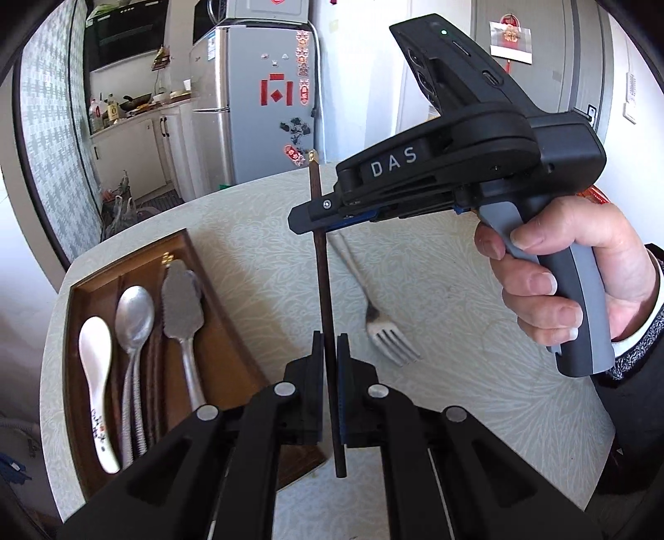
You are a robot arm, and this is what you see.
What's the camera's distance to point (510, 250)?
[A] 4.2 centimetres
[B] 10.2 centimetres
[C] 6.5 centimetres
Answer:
B
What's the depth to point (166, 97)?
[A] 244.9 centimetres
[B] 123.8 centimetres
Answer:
B
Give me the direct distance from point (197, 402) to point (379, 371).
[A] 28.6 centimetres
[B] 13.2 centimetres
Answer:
B
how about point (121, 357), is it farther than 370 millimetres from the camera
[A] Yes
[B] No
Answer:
B
